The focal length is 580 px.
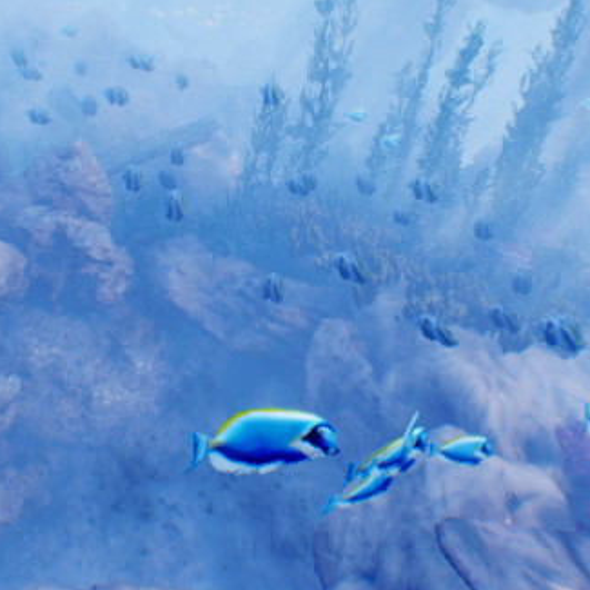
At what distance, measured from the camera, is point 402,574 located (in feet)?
27.0

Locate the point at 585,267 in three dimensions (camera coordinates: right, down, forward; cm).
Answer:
(795, -88, 1622)

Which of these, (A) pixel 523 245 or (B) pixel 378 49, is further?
(B) pixel 378 49

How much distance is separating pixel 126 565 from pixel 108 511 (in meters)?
1.17

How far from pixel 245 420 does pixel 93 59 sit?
28216mm

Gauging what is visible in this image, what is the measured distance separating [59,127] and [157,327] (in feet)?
37.0

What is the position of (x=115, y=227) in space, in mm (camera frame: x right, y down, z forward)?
(-4487, -1757, 14313)

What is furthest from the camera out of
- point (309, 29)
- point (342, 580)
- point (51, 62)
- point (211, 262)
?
point (309, 29)

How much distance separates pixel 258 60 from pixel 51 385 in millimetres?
32367

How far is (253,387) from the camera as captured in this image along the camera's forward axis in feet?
46.8

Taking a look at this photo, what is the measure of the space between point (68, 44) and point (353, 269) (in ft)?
79.6

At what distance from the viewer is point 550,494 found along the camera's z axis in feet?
29.9

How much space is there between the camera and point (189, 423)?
14.0 m

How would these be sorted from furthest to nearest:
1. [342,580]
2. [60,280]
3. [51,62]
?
[51,62] → [60,280] → [342,580]

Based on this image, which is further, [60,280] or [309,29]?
[309,29]

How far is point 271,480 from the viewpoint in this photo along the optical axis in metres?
13.0

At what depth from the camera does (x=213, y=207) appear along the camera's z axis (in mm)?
15494

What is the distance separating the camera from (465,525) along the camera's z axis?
23.6 feet

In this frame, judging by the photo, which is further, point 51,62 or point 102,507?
point 51,62

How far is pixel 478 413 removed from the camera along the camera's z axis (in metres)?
10.4

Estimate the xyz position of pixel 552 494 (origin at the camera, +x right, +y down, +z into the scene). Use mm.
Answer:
(3694, 2740, 9133)

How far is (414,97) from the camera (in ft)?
58.4

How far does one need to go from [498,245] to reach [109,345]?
9882 millimetres
